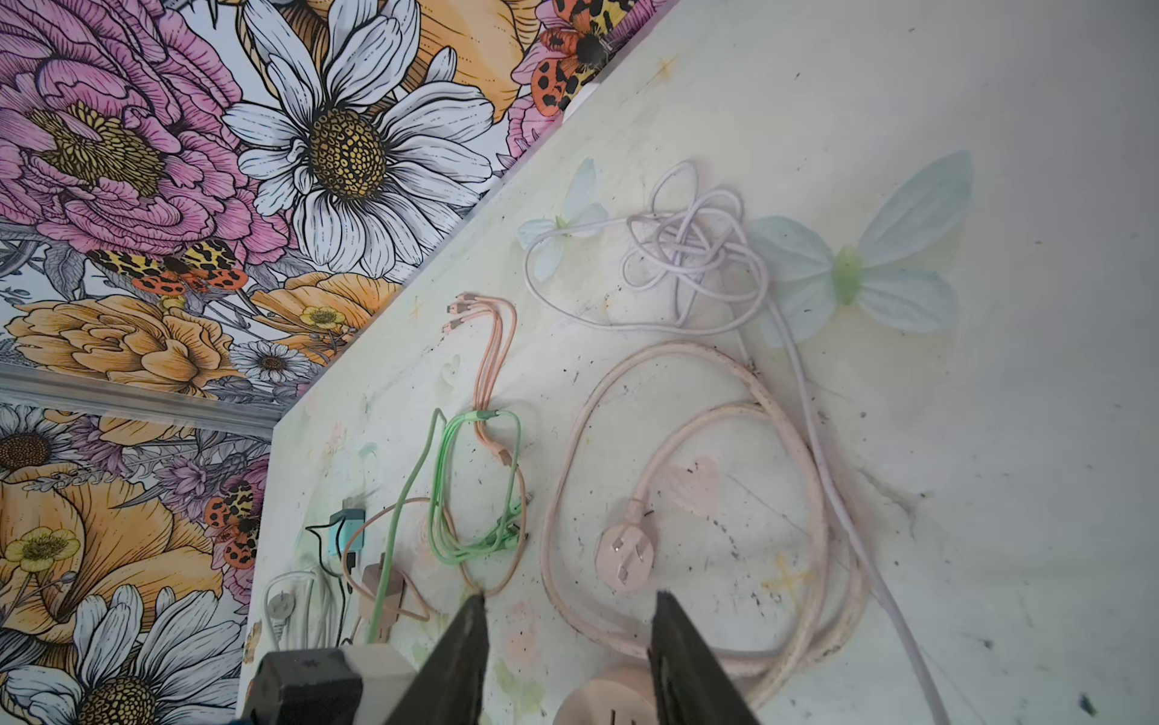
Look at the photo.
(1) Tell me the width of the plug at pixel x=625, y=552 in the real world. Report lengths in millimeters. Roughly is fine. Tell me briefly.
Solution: Somewhere near 33 millimetres.
